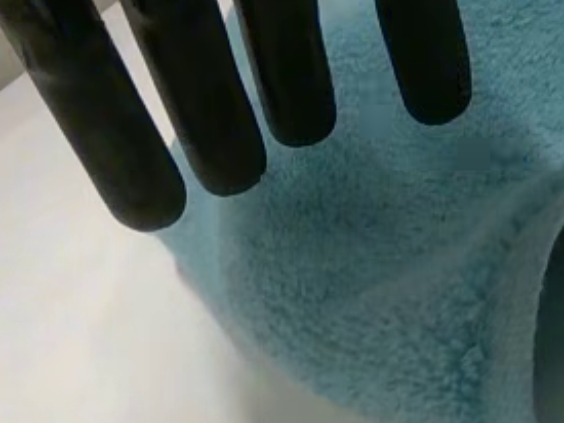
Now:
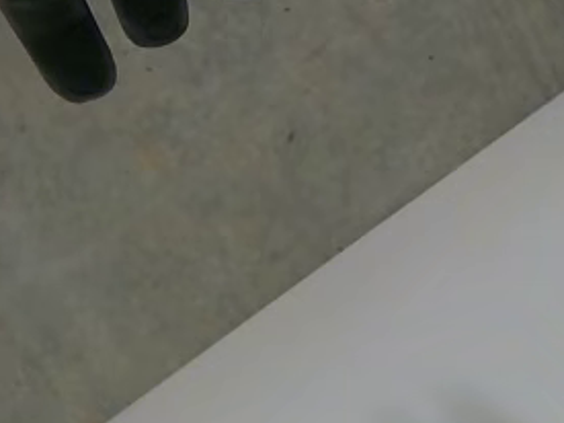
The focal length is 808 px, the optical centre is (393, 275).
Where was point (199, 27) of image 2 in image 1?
out of view
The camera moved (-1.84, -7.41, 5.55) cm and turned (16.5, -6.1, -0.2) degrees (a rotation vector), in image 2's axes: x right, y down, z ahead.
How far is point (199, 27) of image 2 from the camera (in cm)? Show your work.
In image 1: out of view, so can't triangulate
Estimated depth ≈ 60.7 cm
